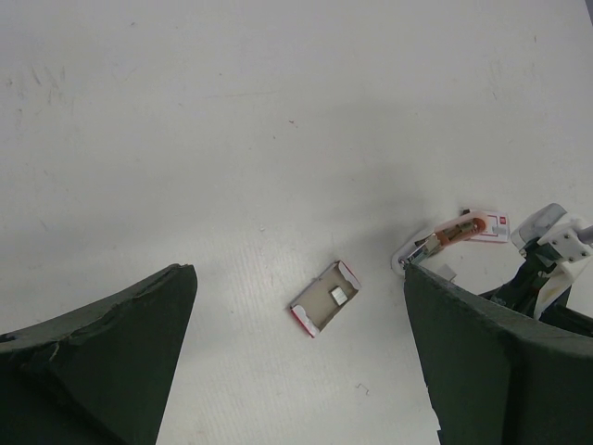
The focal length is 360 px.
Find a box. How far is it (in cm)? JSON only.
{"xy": [336, 286], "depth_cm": 37.7}
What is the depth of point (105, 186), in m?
0.31
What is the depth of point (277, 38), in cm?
39.3
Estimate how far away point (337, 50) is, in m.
0.42
